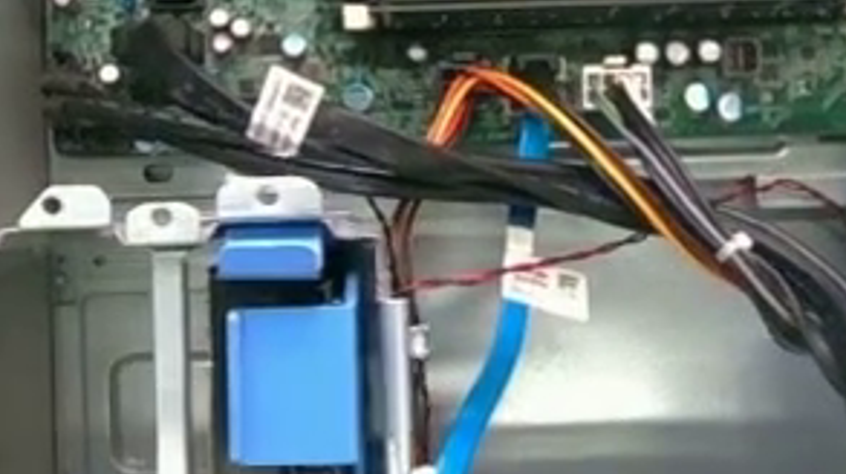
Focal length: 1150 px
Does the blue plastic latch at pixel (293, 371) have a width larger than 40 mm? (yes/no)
no
